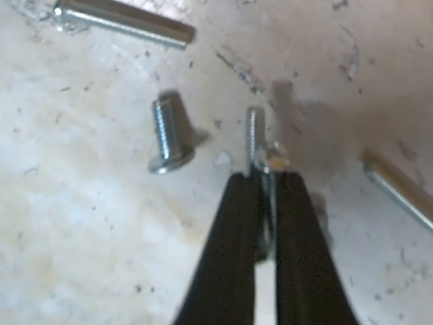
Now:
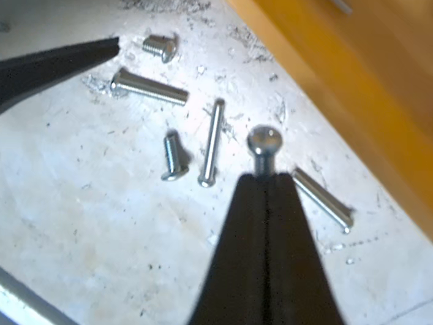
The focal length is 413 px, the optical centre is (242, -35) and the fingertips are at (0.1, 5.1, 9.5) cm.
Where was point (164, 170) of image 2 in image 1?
[154, 152]
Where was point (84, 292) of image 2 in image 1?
[41, 319]
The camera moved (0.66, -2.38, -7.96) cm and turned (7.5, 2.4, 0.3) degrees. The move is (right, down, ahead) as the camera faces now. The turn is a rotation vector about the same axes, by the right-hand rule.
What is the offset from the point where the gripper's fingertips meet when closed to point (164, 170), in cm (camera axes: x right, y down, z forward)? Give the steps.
Match in image 1: (154, 152)
Lens distortion: small, but non-square pixels can throw off triangulation
Estimated depth ≈ 18.4 cm
Right of the camera ≈ -3.5 cm
Down from the camera ≈ 8.5 cm
Offset = (right, down, depth) − fingertips = (-3.5, 8.5, 18.4) − (0.1, 5.1, 9.5) = (-3.6, 3.4, 8.9) cm
Would the fingertips close on that exact spot? no
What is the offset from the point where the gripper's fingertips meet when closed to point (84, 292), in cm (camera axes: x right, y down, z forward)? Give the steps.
Match in image 1: (41, 319)
Lens distortion: small
Without the rotation = (41, 319) rotated by (-7.5, -2.4, -0.3) degrees = (-9, 437)
Parallax in y = 437 − 292 = 145 px
Pixels from centre = 437 − (-35) = 472 px
Depth = (focal length × move down − pixels from centre × move ahead) / parallax = (413 × (-2.38) − 472 × (-7.96)) / 145 = (-982.94 − (-3757.12)) / 145 = 2774.18 / 145 = 19.1 cm
Right of the camera ≈ -7.4 cm
Down from the camera ≈ 14.1 cm
Offset = (right, down, depth) − fingertips = (-7.4, 14.1, 19.1) − (0.1, 5.1, 9.5) = (-7.5, 9.0, 9.6) cm
Would the fingertips close on that exact spot? no
